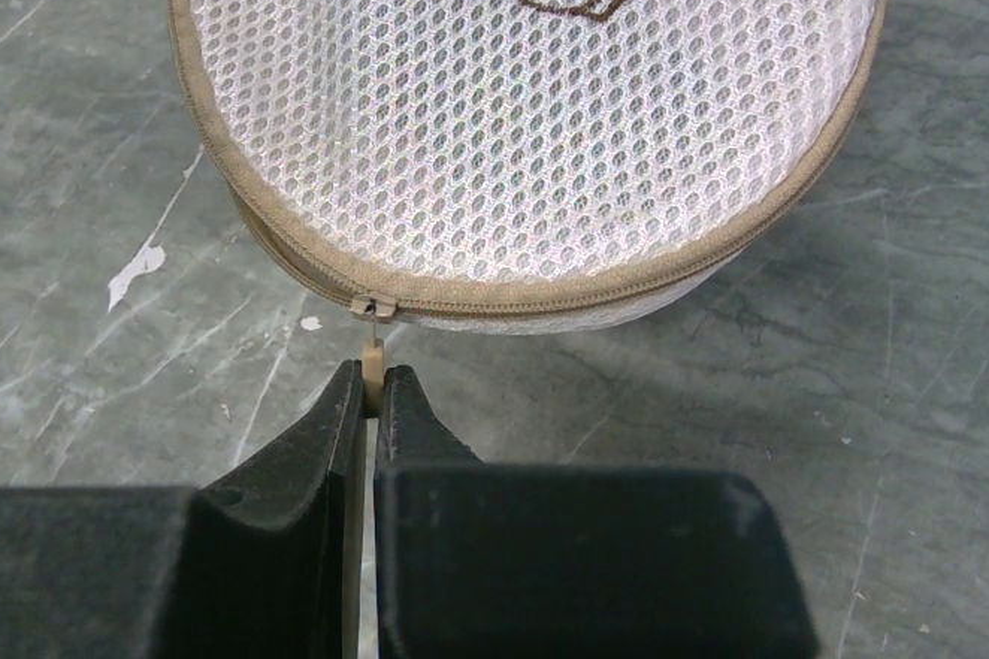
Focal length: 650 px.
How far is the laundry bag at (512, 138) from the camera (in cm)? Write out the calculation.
True span ≈ 13.0 cm
Opposite edges: (203, 138), (843, 138)
Span in the image = 843 - 203 = 640 px
Depth = focal length * true span / span in the image = 650 * 13.0 / 640 = 13.2 cm
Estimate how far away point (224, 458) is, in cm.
24.4
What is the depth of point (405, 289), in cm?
13.1
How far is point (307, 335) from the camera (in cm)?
25.2
